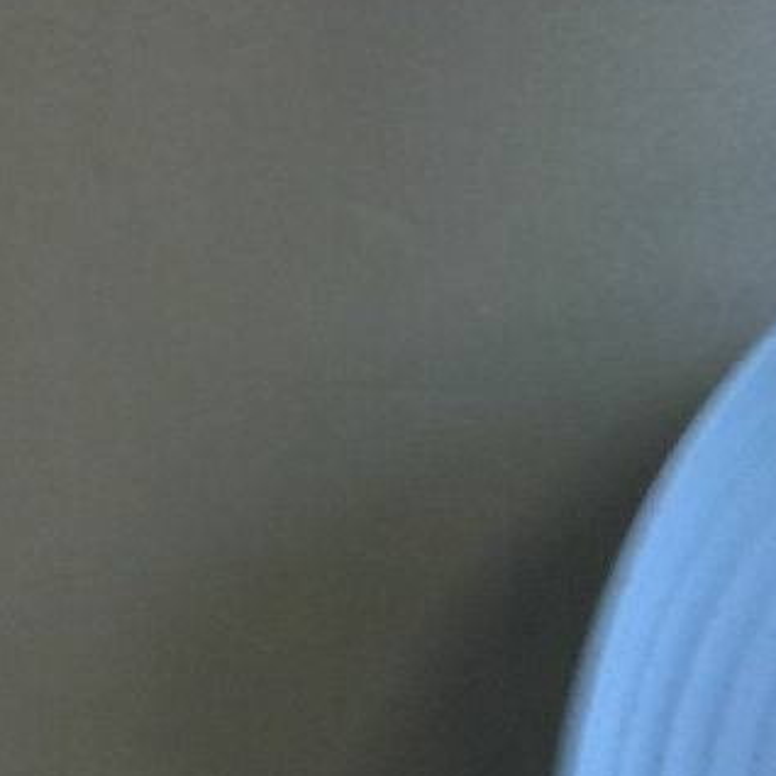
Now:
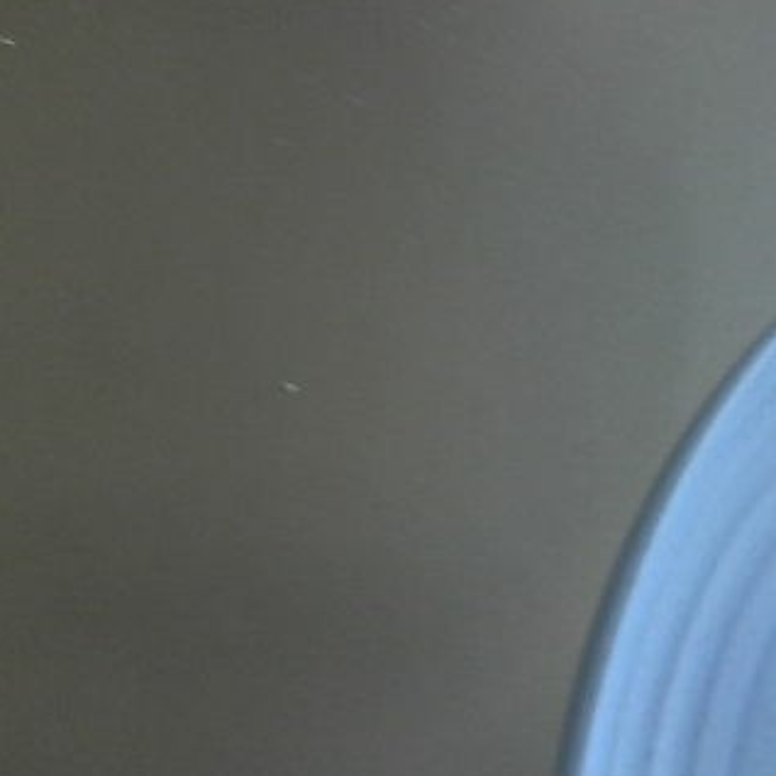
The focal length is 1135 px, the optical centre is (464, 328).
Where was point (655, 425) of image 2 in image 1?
out of view
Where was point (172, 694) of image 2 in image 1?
out of view
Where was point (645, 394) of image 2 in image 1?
out of view
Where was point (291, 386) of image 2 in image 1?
out of view
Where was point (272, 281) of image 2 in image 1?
out of view
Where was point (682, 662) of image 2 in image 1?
moved
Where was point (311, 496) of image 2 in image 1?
out of view
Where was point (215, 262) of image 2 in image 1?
out of view
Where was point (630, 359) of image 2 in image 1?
out of view
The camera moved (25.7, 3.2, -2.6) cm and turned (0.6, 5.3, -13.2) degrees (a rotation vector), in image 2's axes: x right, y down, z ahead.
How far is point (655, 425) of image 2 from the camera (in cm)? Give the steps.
In image 1: out of view, so can't triangulate
Depth by eye ≈ 35.4 cm
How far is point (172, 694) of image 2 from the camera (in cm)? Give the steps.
In image 1: out of view, so can't triangulate
Depth by eye ≈ 29.4 cm
